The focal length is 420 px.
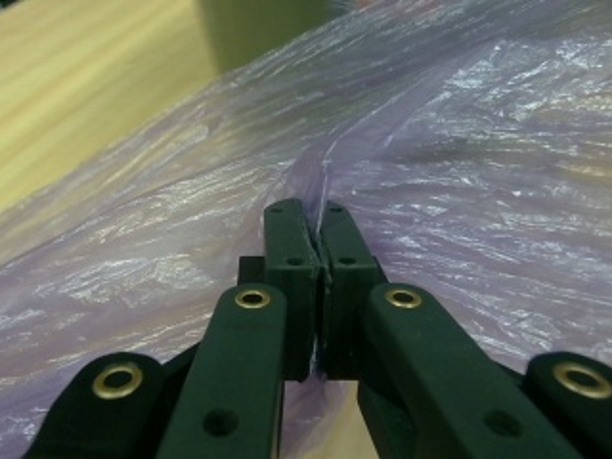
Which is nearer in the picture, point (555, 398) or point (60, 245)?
point (555, 398)

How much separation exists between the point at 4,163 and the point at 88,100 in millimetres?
69

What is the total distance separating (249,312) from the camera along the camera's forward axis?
72mm

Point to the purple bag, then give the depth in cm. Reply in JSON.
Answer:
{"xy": [458, 173], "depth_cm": 20.4}

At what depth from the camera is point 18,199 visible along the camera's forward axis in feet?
0.70

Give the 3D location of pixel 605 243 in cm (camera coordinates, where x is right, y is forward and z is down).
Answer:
(12.1, 17.9, 0.6)

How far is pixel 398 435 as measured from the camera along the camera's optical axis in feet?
0.23

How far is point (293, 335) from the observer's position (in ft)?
0.28

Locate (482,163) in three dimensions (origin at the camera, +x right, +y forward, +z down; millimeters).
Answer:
(85, 208, -32)

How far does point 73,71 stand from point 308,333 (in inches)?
11.83

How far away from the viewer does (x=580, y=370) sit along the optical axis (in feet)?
0.21

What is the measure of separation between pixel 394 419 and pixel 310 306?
2.6cm

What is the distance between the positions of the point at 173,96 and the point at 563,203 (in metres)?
0.23

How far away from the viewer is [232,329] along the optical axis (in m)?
0.07

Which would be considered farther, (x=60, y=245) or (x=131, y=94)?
(x=131, y=94)

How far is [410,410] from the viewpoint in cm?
6.2

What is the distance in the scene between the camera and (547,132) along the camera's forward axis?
21.8 centimetres
